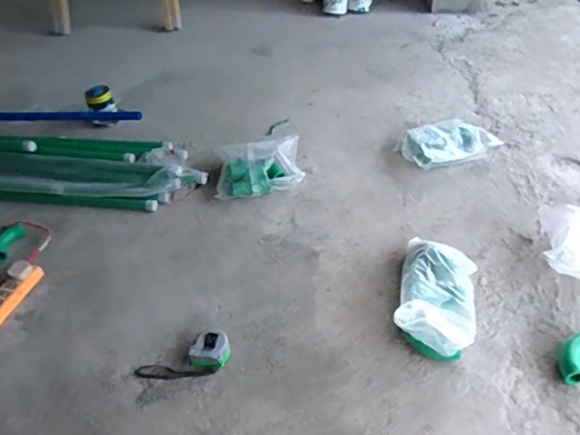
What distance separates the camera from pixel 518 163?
115.2 cm

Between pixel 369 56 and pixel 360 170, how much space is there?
638 millimetres

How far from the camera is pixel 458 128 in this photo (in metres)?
1.19

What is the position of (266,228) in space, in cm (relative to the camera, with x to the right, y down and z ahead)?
(-5.4, 2.4, 104.5)

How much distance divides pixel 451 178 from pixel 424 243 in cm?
29.8

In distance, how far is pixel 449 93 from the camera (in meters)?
1.43

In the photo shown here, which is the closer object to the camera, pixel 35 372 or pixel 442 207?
pixel 35 372

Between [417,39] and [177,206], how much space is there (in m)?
1.13

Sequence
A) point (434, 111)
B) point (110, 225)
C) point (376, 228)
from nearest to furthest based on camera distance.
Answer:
point (376, 228) → point (110, 225) → point (434, 111)

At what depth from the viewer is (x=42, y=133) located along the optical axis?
141.5cm

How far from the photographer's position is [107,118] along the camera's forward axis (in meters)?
1.48

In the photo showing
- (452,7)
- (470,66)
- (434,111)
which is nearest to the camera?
(434,111)

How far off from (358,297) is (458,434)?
29.0 centimetres

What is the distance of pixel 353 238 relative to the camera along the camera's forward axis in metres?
1.02

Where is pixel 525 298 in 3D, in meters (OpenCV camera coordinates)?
(0.441, 0.151, 0.869)

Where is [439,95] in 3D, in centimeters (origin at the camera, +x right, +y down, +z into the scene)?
(46.2, -37.7, 142.8)

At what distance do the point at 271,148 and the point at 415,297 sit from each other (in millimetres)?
543

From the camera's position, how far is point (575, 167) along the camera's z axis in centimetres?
113.7

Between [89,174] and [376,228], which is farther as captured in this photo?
[89,174]

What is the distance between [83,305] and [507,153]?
3.504 ft

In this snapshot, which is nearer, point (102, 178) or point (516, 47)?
point (102, 178)

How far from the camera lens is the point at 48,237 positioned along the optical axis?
109.4 cm

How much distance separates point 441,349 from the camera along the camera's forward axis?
2.502 ft
